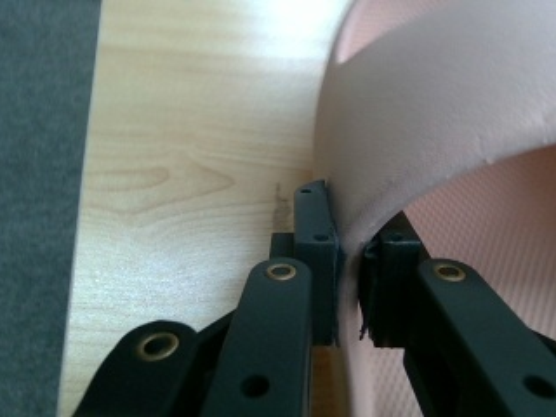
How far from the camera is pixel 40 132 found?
83.8 cm

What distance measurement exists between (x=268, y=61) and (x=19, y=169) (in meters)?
0.801

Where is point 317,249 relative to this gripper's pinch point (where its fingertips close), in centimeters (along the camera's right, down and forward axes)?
(-0.9, 0.7, -3.0)

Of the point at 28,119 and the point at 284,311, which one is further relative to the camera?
the point at 28,119

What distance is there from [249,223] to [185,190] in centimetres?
2.8

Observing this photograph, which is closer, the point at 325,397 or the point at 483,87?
the point at 483,87

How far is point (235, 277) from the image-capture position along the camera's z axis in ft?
0.472

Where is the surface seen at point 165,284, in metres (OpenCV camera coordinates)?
(-0.039, 0.027, 0.136)

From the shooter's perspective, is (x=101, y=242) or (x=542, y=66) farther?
(x=101, y=242)

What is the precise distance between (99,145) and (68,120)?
83.3cm

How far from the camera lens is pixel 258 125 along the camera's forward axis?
0.567ft

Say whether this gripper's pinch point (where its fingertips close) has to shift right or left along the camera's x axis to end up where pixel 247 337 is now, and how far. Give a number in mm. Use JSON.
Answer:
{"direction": "left", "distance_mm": 22}

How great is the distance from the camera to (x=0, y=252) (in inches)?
28.87

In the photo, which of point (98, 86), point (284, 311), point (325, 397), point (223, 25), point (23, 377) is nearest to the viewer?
point (284, 311)

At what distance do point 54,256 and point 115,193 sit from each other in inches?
28.13

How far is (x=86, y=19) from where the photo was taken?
3.207 ft

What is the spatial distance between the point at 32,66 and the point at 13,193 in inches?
12.55

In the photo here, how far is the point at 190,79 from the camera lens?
0.173 meters

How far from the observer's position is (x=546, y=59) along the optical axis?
0.071 metres

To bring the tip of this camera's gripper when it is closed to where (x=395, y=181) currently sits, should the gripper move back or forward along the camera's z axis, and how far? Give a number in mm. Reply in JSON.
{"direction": "back", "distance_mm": 29}

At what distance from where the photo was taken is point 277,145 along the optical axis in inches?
6.76

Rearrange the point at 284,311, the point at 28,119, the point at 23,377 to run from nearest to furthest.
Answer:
the point at 284,311 → the point at 23,377 → the point at 28,119

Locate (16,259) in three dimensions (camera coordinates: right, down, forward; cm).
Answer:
(-48.7, 9.6, 73.4)

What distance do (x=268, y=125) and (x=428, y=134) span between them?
0.104m

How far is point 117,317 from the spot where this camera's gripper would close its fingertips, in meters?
0.080

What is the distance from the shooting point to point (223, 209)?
153 mm

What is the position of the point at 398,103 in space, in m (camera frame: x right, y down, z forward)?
(0.029, -0.025, 0.088)
